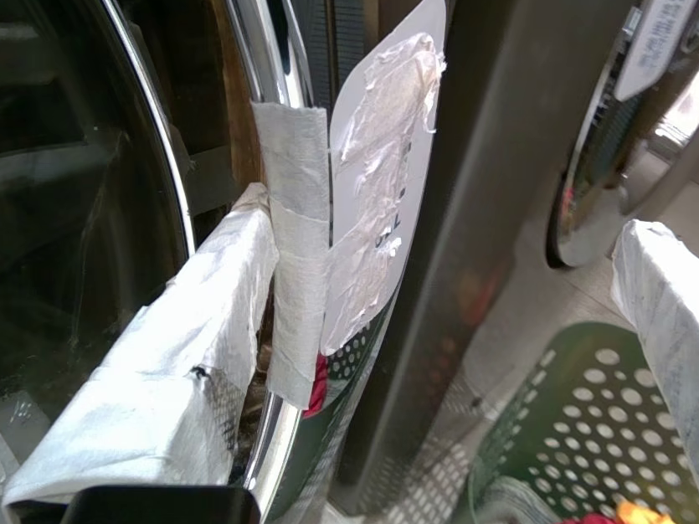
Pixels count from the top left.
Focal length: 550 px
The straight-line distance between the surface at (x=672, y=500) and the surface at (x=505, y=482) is 0.168 metres.
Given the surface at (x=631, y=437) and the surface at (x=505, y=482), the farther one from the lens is the surface at (x=505, y=482).
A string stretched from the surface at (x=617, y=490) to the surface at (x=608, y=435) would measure 0.069 metres.
